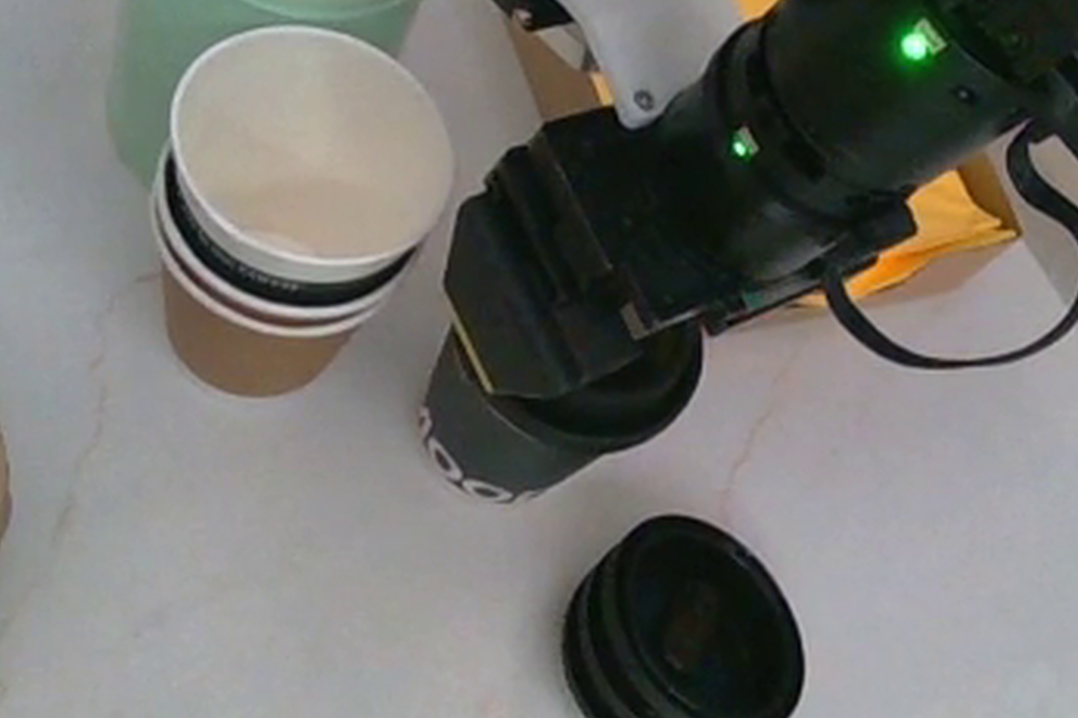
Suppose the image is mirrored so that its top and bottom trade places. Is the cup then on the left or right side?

left

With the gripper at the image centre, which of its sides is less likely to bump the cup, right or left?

right

